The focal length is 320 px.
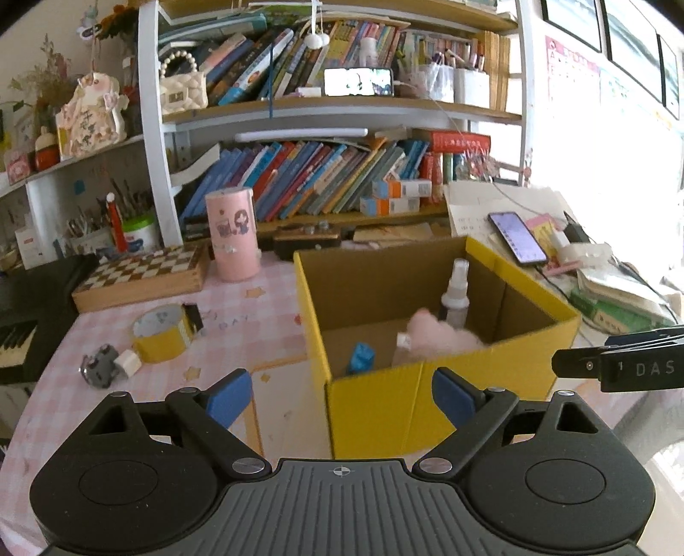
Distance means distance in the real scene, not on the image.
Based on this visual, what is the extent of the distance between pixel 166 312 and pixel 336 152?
1.733 feet

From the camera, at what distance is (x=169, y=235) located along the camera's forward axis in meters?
0.616

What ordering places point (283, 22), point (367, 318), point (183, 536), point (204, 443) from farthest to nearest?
point (283, 22)
point (367, 318)
point (204, 443)
point (183, 536)

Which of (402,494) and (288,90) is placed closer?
(402,494)

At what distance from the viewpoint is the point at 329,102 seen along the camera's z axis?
60.4 centimetres

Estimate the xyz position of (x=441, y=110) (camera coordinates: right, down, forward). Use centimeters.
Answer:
(23.6, -44.4, 65.6)

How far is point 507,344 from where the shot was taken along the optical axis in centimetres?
21.5

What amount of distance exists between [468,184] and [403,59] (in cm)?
35.4

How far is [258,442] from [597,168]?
74.18 inches

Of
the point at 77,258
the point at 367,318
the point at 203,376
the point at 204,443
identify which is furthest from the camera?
the point at 77,258

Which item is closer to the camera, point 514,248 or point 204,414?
point 204,414

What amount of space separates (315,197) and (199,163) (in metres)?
0.296

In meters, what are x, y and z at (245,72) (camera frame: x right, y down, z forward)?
(-0.212, -0.478, 0.542)

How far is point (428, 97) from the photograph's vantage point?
0.615 m

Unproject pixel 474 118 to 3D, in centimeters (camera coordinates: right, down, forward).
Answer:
(38.5, -51.9, 78.4)

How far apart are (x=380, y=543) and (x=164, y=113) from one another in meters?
0.726

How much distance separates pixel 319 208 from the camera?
77.5 centimetres

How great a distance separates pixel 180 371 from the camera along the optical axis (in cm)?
36.3

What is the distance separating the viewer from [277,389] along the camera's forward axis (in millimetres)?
342

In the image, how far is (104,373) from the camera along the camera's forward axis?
12.68 inches

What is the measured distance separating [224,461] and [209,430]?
0.045ft

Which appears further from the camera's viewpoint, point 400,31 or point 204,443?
point 400,31

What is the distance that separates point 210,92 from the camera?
1.826 ft
